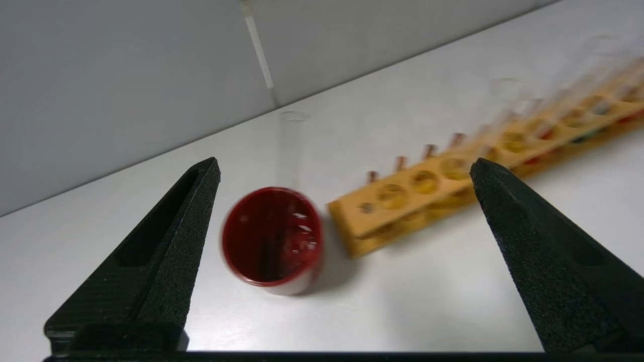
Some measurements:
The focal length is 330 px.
Question: What's the camera's distance to the point at (x=184, y=252)? Round it.
Answer: The point at (x=184, y=252) sits about 9 cm away.

Question: Measure the straight-line distance from the point at (x=485, y=169) to the point at (x=635, y=192). Round it.
Answer: Around 35 cm.

Question: How far back from the lens is the point at (x=545, y=80)? Round it.
Answer: Close to 40 cm.

